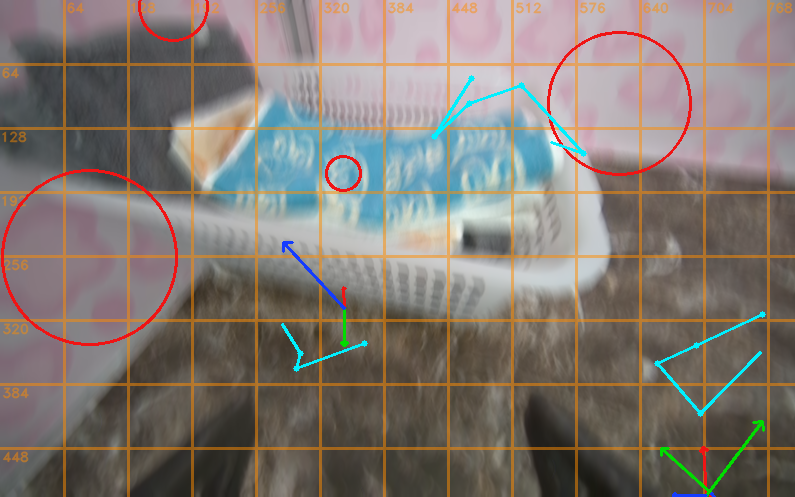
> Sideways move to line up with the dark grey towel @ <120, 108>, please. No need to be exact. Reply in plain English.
My estimate is 18 centimetres to the left.
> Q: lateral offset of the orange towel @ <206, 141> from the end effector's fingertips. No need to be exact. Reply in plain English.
That's 14 centimetres to the left.
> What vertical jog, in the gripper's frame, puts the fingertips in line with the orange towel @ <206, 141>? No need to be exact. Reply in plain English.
Roughly 6 centimetres up.
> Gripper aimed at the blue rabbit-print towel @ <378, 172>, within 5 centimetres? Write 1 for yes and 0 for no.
1
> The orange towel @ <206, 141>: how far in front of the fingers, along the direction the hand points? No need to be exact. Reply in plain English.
About 16 centimetres.
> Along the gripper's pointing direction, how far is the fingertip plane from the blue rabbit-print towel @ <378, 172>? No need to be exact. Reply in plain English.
Around 19 centimetres to go.
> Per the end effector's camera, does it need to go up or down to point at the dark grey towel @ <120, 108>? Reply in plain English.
Up, in the image.
